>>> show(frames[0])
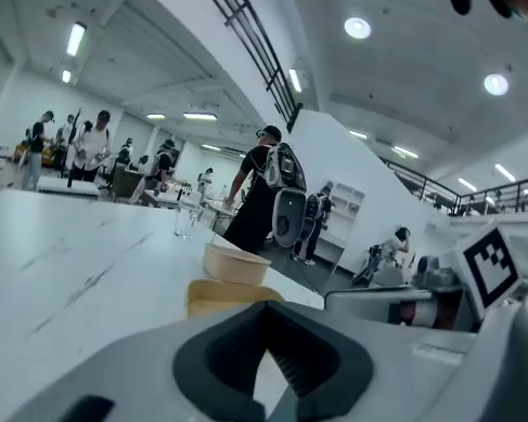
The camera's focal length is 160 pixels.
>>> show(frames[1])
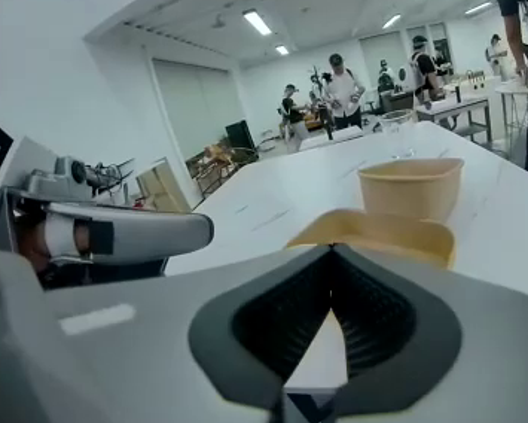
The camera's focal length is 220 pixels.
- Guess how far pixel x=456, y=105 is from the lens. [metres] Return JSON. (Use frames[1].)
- {"estimate_m": 1.40}
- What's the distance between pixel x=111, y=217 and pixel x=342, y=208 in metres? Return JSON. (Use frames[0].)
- {"estimate_m": 4.15}
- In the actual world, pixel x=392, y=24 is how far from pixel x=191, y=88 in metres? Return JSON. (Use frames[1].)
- {"estimate_m": 4.72}
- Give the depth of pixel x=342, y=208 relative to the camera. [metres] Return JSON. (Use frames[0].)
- {"estimate_m": 3.78}
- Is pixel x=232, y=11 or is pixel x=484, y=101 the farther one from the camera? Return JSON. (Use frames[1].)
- {"estimate": "pixel x=232, y=11"}
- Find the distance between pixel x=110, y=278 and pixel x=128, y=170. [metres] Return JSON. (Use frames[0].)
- {"estimate_m": 4.11}
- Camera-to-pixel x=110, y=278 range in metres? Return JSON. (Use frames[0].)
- {"estimate_m": 0.19}
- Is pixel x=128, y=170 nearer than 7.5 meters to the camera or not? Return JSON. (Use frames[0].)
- {"estimate": true}
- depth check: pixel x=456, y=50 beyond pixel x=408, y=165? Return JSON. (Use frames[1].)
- {"estimate": true}
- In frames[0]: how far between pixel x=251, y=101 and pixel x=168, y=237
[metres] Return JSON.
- {"estimate_m": 3.02}
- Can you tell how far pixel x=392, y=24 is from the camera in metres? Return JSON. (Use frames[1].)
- {"estimate_m": 3.19}
